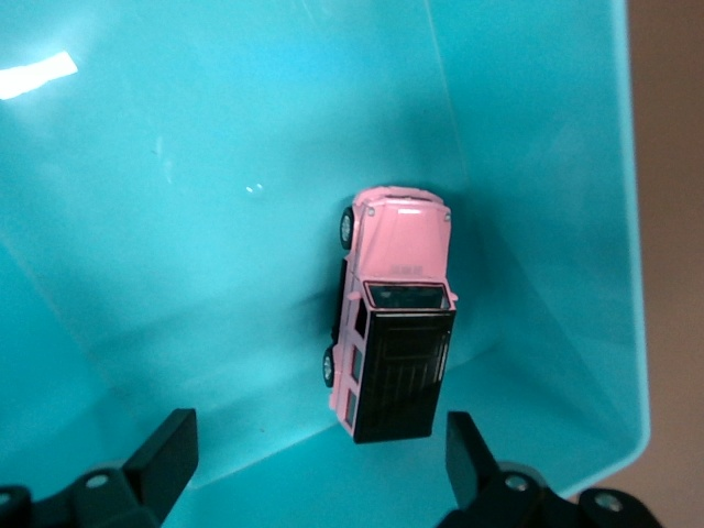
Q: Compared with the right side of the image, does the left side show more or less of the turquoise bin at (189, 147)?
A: more
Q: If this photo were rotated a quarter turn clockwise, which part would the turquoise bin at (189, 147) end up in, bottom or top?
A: top
